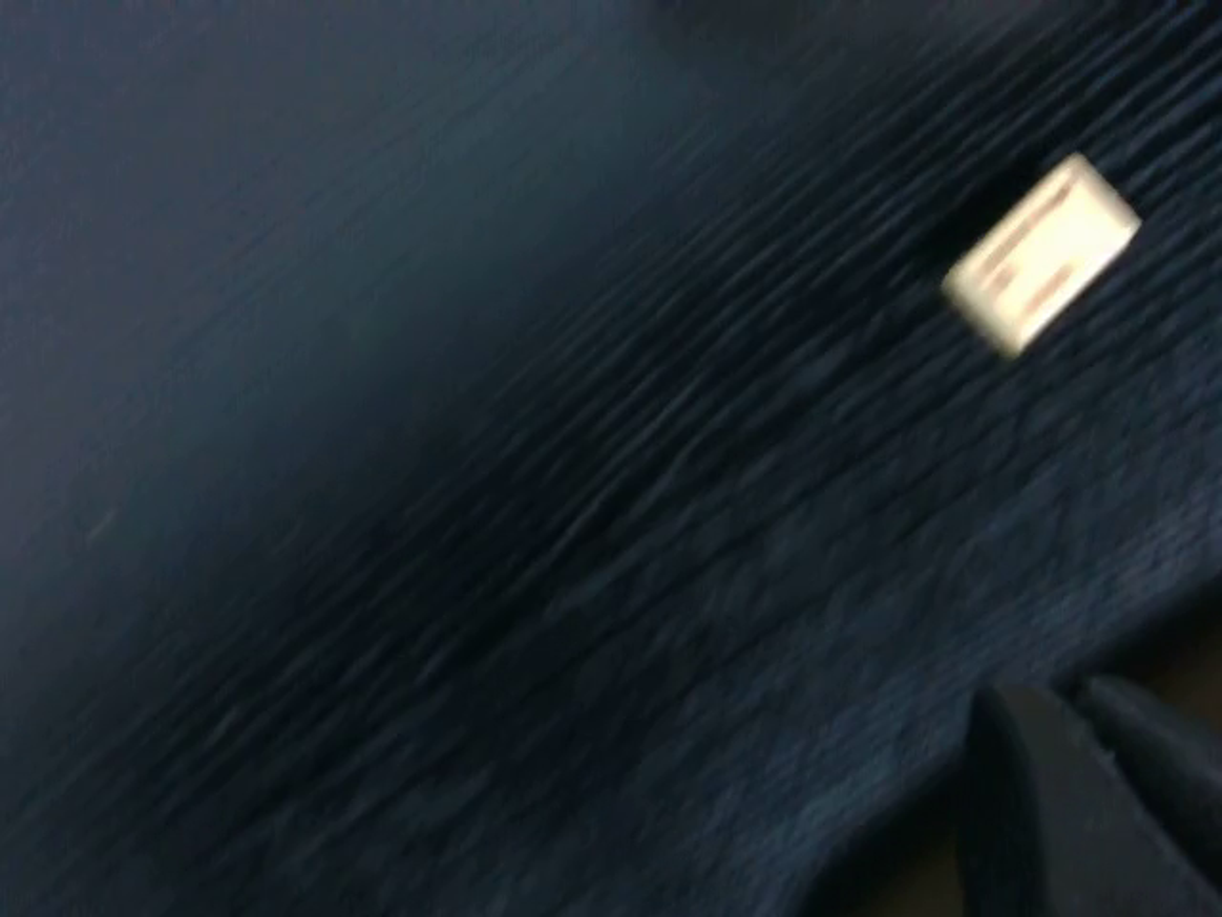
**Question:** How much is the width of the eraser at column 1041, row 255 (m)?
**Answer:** 0.022 m.

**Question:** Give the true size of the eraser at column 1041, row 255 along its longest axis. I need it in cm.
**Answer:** 3.9 cm.

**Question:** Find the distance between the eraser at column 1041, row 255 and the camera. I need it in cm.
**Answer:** 23.6 cm.

